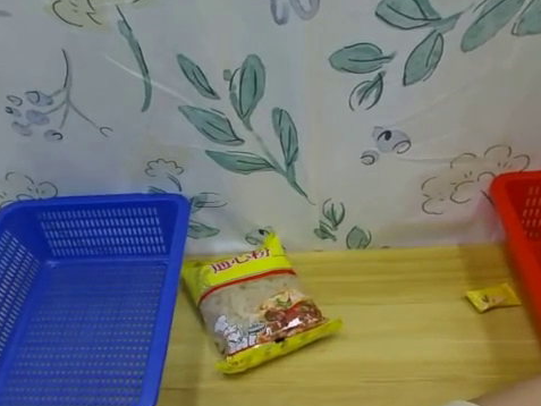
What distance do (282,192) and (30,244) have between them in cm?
35.9

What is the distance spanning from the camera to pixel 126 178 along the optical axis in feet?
2.248

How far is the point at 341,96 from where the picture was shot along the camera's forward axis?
0.567 metres

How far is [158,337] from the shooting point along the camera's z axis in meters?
0.505

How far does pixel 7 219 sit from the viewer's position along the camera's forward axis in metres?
0.679

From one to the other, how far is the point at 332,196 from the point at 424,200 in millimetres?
111

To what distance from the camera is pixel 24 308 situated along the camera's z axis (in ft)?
2.198

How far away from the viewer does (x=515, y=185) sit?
0.671 m

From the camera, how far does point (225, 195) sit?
682 mm

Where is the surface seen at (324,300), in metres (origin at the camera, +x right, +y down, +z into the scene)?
(0.065, 0.133, 0.651)

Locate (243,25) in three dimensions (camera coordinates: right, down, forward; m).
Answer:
(-0.027, -0.185, 0.519)

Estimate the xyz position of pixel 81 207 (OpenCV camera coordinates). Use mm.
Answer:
(-259, 7, 710)

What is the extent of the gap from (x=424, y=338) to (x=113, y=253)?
0.428 meters

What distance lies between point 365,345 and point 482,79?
1.102 ft

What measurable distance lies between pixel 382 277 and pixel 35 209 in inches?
18.54

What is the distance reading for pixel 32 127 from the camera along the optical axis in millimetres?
610

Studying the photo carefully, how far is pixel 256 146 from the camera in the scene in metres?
0.623

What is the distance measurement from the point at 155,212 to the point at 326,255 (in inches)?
9.37
